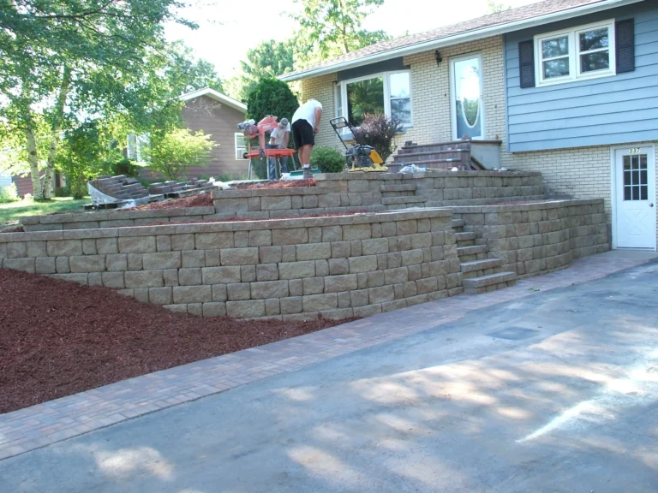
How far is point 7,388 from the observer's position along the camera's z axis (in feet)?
19.5

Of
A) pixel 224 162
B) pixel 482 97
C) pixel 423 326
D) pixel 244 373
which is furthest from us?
pixel 224 162

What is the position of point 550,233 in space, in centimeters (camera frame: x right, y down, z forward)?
(404, -24, 1155)

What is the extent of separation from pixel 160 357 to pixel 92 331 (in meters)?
0.92

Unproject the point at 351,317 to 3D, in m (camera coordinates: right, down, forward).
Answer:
(0.30, 0.94, 8.44)

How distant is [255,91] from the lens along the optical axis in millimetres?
19406

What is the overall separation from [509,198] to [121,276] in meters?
8.23

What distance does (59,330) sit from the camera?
274 inches

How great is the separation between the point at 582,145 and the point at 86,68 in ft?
35.9

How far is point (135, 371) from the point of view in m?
6.45

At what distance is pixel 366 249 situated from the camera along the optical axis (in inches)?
341

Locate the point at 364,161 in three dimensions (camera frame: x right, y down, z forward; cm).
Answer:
(69, -166, 1233)

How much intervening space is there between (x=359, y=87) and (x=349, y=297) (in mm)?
10961

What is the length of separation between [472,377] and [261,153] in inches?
318

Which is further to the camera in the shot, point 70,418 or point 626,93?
point 626,93

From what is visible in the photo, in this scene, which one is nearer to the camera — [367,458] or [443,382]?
[367,458]

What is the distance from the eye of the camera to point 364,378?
5.80 metres

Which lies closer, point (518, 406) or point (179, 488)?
point (179, 488)

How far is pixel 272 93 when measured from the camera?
18.9 meters

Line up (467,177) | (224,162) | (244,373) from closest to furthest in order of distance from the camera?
(244,373) < (467,177) < (224,162)

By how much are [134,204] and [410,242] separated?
5.16m

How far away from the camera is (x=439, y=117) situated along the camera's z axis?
16.2 metres

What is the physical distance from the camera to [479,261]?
33.2 feet
